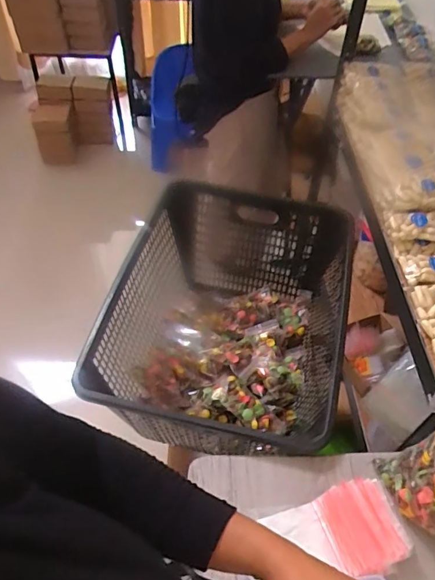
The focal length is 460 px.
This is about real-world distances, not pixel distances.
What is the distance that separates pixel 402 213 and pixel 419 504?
0.496 metres

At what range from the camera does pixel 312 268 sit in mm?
1127

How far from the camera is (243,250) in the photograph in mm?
1166

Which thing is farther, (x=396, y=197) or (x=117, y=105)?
(x=117, y=105)

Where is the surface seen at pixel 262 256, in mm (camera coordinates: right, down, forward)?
(114, -84, 1160)

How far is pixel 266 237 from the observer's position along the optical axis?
1.123m

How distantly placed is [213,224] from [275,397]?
468mm

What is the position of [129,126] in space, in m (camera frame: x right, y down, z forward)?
(-0.494, -0.921, 2.649)

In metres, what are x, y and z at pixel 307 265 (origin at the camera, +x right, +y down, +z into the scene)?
(0.224, -0.060, 1.128)

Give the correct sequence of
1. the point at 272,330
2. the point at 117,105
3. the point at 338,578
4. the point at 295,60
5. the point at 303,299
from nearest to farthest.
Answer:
the point at 338,578 < the point at 272,330 < the point at 303,299 < the point at 295,60 < the point at 117,105

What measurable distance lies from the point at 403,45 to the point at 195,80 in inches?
23.62

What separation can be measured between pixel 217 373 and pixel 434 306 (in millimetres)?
433

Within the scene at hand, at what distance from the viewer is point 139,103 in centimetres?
244.3

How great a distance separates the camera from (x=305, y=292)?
3.793ft

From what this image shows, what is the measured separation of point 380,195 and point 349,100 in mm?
393

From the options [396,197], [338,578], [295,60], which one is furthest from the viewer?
[295,60]

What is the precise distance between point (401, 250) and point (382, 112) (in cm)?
39.4

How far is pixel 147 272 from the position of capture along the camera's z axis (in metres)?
1.052

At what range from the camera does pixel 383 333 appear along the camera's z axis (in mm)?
1113

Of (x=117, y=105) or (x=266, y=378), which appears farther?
(x=117, y=105)

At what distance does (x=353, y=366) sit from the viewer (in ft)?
3.451

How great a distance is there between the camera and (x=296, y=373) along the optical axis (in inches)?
37.90

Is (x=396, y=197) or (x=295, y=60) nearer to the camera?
(x=396, y=197)
